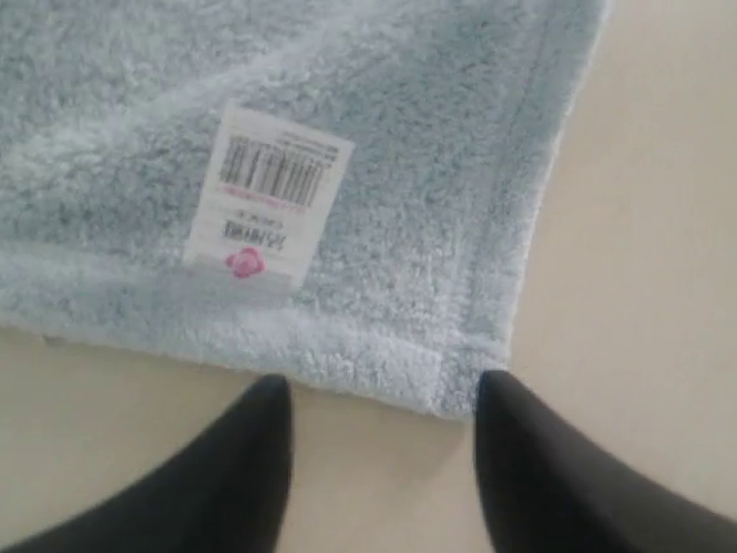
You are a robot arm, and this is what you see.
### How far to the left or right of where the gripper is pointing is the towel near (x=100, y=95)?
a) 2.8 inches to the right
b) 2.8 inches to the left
b

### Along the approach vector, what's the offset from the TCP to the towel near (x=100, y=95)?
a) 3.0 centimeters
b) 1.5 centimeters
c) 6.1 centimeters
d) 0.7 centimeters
c

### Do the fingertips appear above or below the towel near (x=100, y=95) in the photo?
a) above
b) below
b

